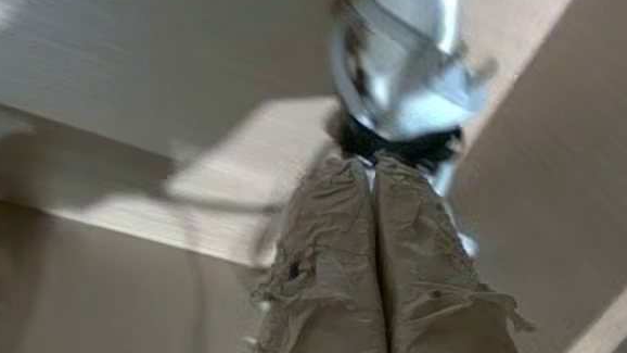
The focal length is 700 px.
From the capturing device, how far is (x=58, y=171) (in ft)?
1.030

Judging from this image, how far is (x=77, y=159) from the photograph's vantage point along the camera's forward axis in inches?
12.38

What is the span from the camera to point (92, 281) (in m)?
0.305

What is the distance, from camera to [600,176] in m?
0.251

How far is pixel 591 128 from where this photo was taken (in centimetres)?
26.1

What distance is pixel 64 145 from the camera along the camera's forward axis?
1.031 ft

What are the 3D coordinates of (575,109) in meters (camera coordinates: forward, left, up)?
(0.271, -0.101, 0.026)

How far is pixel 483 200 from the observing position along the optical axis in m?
0.300

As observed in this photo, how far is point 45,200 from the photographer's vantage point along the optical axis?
317 mm

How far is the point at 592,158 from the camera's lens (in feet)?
0.843
